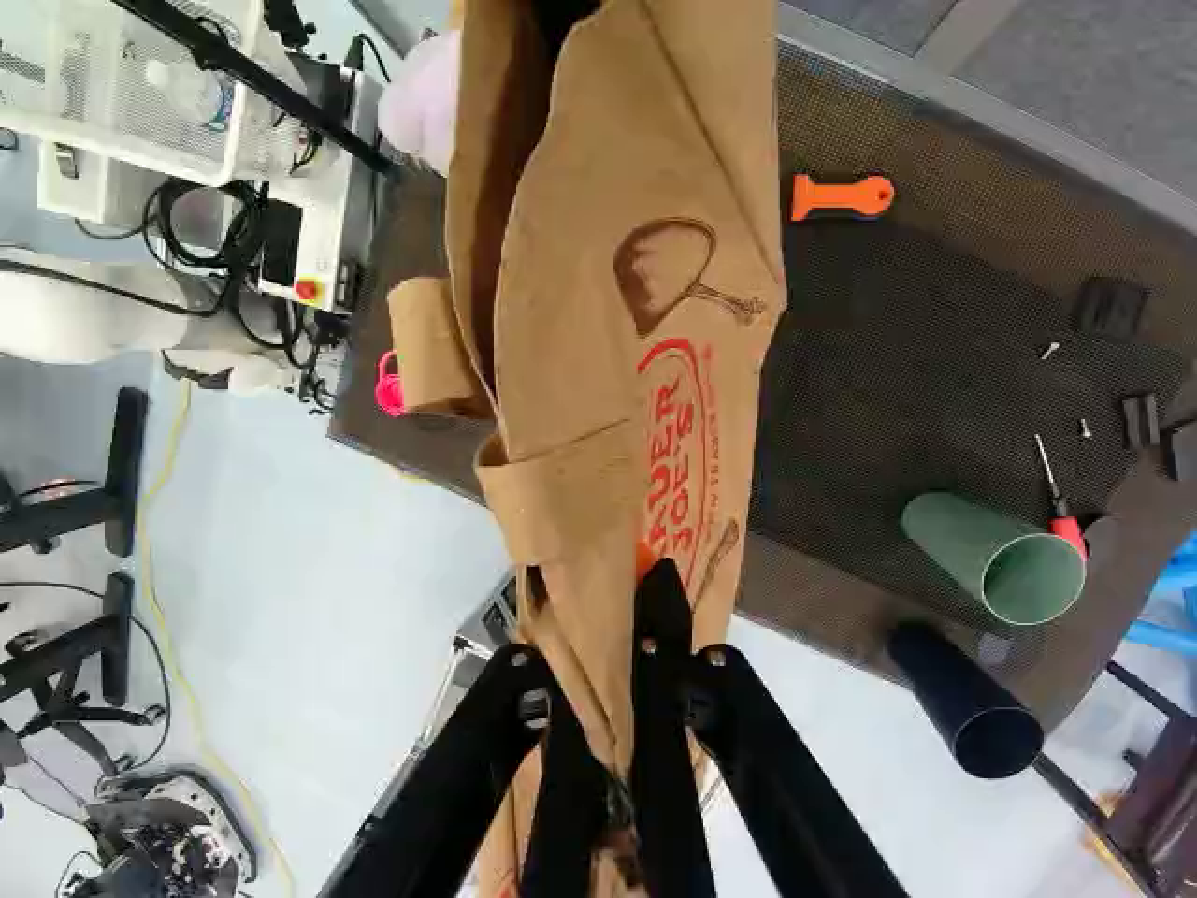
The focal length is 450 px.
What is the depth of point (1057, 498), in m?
0.53
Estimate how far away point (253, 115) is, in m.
0.47
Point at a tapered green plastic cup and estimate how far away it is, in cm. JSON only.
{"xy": [1023, 571], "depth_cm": 44.9}
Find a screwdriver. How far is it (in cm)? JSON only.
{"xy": [1067, 522], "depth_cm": 52.6}
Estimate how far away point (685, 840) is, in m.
0.08
